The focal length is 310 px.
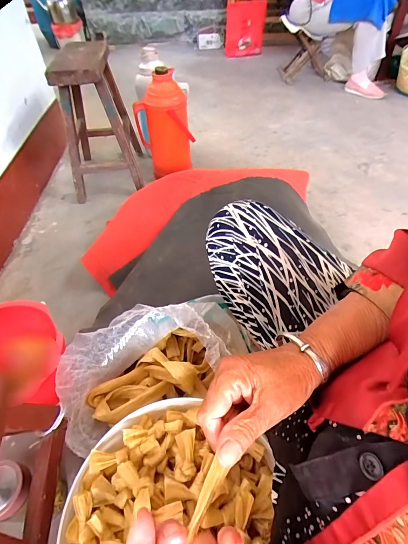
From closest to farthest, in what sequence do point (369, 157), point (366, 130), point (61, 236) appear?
point (61, 236) < point (369, 157) < point (366, 130)

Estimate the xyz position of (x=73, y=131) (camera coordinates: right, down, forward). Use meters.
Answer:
(-0.445, -0.480, 1.042)

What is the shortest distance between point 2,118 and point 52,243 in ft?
2.37

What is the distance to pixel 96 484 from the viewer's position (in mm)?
364

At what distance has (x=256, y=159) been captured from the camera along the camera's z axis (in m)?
1.40

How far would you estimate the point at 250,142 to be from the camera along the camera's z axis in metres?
1.49

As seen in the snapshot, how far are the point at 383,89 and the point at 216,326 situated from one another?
84.99 inches

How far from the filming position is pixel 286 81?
2.09 metres

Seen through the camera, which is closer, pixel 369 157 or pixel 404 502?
pixel 404 502

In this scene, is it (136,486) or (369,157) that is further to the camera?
(369,157)

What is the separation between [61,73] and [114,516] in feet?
3.40

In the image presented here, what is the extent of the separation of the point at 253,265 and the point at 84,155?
1265 mm

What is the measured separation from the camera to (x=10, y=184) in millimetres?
1011

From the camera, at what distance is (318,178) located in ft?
4.00

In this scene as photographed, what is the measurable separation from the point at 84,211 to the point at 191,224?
0.58m

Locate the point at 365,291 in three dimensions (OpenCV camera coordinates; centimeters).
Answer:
(15.2, 1.8, 28.8)

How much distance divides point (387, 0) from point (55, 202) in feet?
6.77

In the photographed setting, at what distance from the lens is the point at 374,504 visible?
0.18 meters

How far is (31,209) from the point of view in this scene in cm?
114.5

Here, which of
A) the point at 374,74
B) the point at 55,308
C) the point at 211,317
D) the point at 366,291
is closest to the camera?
the point at 366,291

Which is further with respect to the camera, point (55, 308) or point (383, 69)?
point (383, 69)

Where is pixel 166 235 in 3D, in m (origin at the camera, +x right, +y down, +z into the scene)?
(-0.094, -0.092, 0.768)

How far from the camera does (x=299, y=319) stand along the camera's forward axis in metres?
0.38
